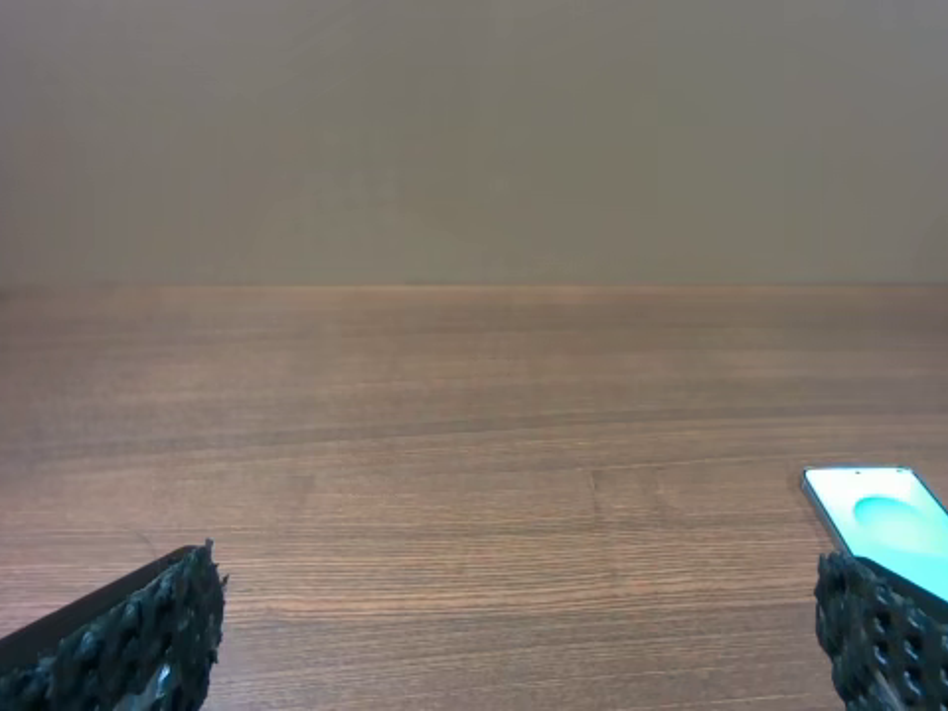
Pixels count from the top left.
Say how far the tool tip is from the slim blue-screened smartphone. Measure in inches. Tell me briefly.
Distance from the claw tips to the slim blue-screened smartphone is estimated at 12.8 inches.
